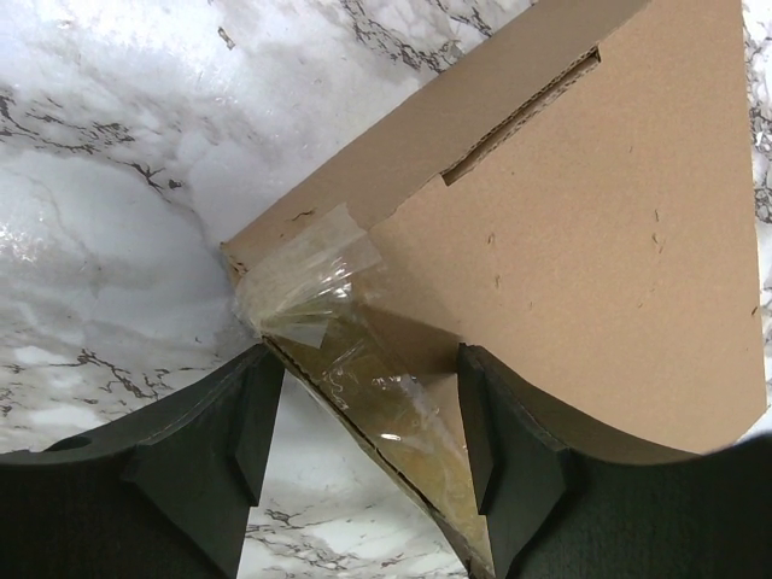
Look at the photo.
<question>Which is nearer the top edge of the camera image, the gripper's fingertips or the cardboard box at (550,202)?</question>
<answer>the cardboard box at (550,202)</answer>
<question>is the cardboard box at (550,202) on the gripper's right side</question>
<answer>yes</answer>
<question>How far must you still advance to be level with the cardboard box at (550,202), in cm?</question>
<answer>3.4</answer>
